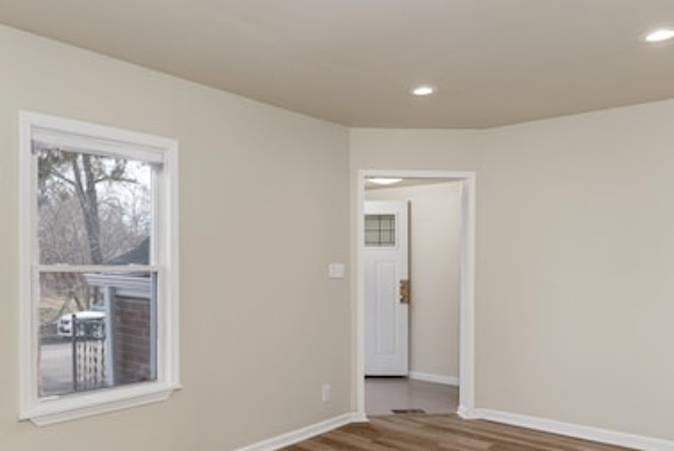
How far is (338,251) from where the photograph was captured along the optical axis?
4.88 metres

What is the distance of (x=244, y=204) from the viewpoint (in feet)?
13.1

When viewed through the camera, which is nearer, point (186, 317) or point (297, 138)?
point (186, 317)

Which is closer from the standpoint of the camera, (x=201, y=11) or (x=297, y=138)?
(x=201, y=11)

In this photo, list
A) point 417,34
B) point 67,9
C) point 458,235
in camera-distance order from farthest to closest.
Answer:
point 458,235 → point 417,34 → point 67,9

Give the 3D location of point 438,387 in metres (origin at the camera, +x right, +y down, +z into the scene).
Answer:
(1.14, 1.85, 6.43)

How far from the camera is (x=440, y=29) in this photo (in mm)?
3008

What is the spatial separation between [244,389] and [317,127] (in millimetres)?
2169

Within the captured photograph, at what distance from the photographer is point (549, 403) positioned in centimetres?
478

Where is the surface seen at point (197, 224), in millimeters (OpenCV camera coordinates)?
(-924, -1, 3632)

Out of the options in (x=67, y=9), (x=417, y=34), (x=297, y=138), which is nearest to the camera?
(x=67, y=9)

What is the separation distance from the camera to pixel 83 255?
3049mm

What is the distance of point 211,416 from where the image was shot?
11.9ft

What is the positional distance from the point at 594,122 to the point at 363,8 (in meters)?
2.75

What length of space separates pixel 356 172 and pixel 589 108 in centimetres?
183

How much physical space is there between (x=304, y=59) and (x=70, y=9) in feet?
4.26

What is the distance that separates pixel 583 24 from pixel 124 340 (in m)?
3.00

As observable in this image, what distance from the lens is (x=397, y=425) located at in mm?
4829

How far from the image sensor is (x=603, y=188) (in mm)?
4671

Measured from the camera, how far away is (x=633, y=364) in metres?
4.45

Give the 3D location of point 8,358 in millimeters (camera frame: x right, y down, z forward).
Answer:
(-1657, 669, 2621)

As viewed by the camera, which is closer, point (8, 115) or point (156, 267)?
point (8, 115)

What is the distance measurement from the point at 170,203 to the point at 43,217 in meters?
0.79
